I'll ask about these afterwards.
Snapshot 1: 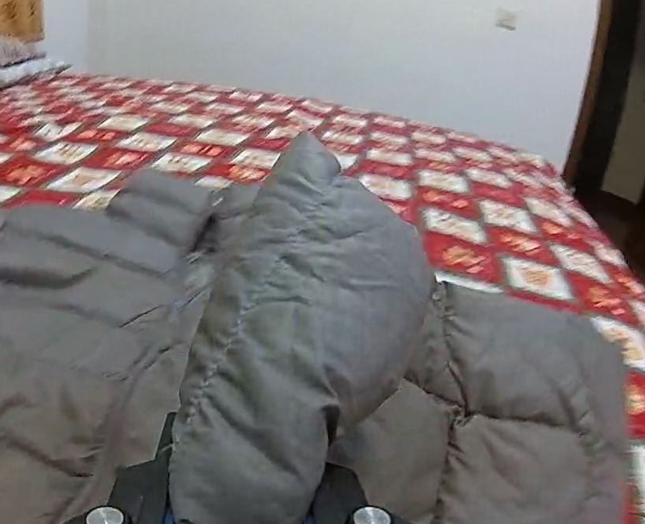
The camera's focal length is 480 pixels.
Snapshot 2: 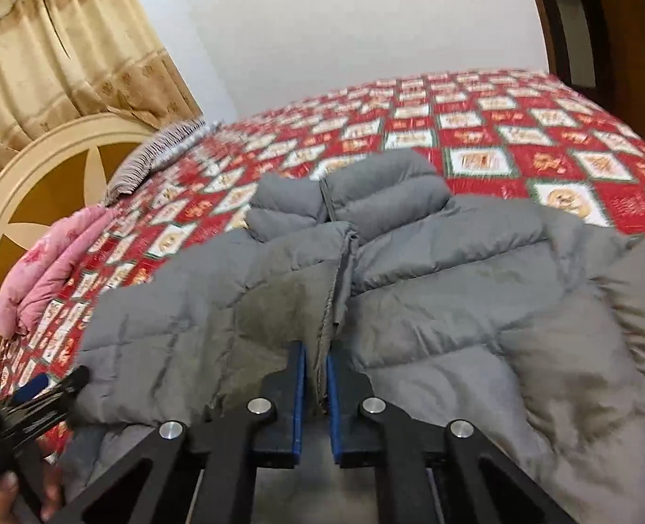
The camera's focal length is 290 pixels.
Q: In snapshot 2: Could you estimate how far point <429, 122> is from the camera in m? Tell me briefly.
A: Roughly 0.446 meters from the viewpoint.
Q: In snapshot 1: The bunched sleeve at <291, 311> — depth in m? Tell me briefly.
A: Depth: 0.095 meters.
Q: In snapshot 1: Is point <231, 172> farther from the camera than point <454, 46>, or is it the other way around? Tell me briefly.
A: Looks like point <454, 46>.
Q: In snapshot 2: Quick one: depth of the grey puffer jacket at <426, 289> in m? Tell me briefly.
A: That's 0.173 meters.
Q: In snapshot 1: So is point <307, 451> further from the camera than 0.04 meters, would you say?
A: Yes.
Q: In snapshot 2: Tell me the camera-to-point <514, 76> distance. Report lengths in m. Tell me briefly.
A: It's about 0.589 meters away.
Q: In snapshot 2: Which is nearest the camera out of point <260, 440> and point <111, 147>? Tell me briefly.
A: The nearer one is point <260, 440>.
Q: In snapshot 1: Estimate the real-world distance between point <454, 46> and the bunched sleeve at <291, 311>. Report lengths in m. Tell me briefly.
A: It comes to 2.156 meters.
